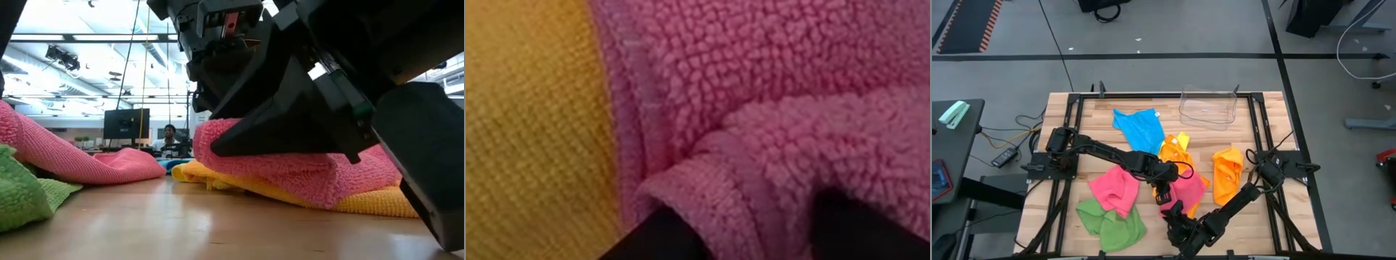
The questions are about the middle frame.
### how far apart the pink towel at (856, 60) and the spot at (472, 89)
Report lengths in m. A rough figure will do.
Approx. 0.07 m.

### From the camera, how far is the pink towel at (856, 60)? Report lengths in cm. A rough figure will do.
Approx. 11 cm.

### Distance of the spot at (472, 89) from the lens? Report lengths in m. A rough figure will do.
Approx. 0.10 m.

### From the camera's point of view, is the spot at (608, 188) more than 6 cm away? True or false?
True.

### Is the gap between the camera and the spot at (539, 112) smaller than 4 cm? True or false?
False.

